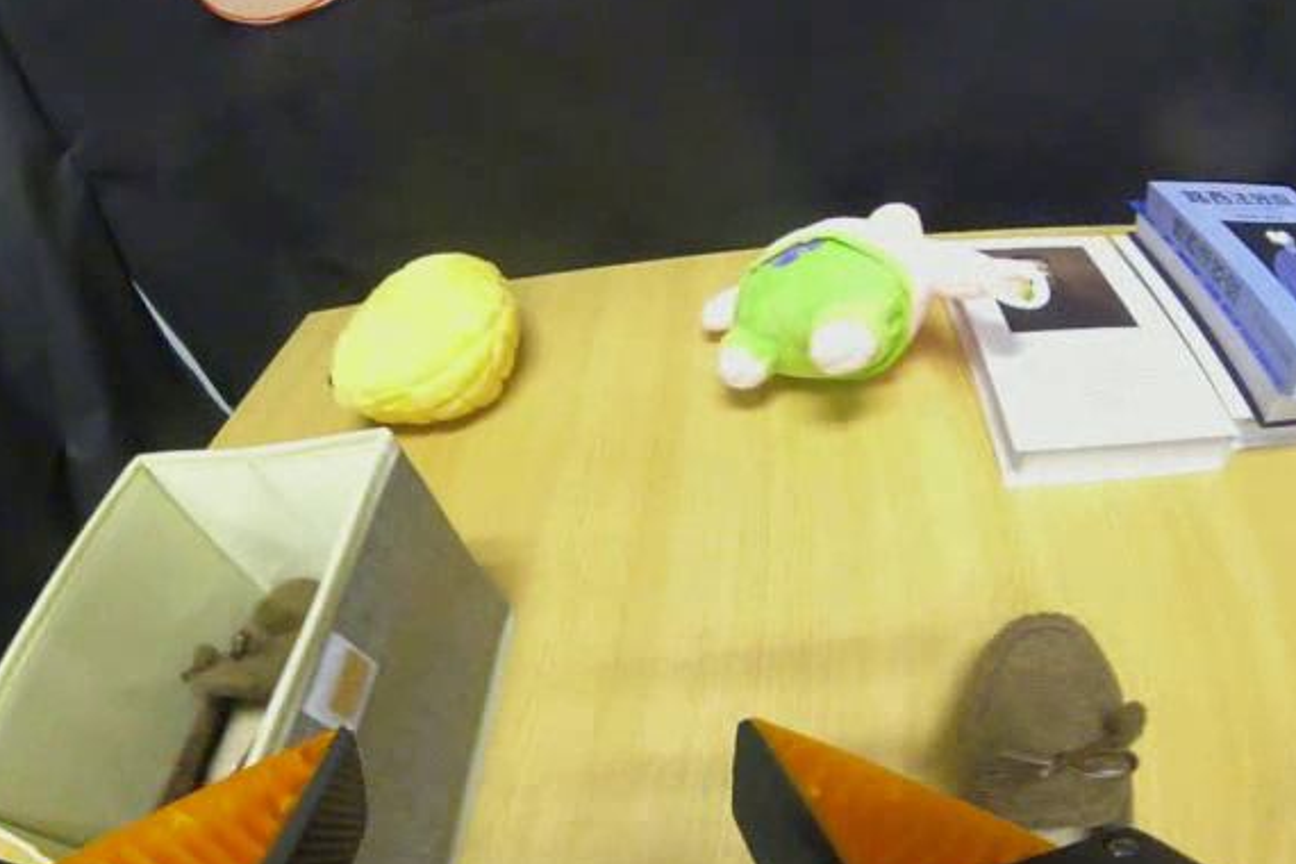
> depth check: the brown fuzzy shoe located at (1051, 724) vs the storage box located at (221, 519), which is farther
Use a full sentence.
Between the brown fuzzy shoe located at (1051, 724) and the storage box located at (221, 519), the object deeper in the scene is the storage box.
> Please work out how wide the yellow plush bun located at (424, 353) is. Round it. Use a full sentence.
The width of the yellow plush bun located at (424, 353) is 14 cm.
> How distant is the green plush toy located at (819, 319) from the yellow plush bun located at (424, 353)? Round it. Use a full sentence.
The segment joining the yellow plush bun located at (424, 353) and the green plush toy located at (819, 319) has a length of 29 cm.
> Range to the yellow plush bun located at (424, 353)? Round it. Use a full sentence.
From where the picture was taken, the yellow plush bun located at (424, 353) is about 56 cm away.
